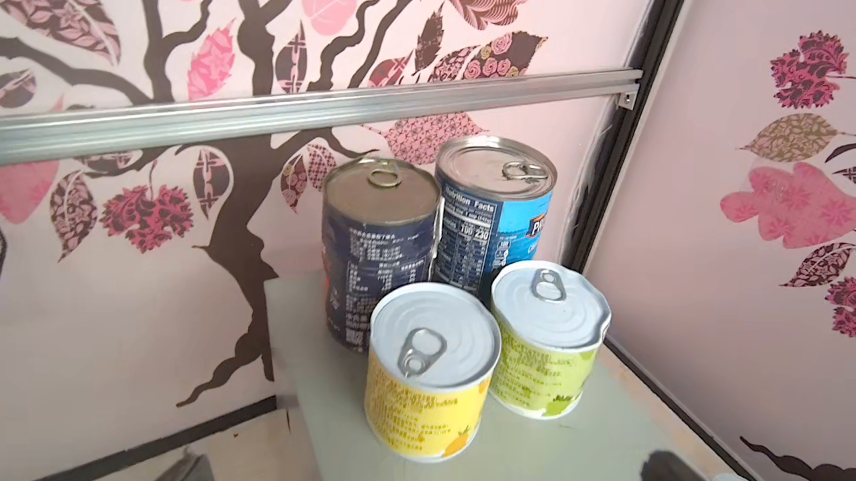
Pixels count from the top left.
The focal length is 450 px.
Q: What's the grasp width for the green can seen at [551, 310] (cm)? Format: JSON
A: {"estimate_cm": 5.8}
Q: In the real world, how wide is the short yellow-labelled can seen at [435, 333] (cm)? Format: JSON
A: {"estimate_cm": 6.5}
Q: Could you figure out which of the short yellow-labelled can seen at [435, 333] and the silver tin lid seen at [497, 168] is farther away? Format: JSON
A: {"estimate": "silver tin lid"}
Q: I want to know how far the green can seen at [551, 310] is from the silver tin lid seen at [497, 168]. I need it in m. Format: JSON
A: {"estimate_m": 0.098}
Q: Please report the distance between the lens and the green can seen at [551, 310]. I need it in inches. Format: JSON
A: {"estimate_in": 11.1}
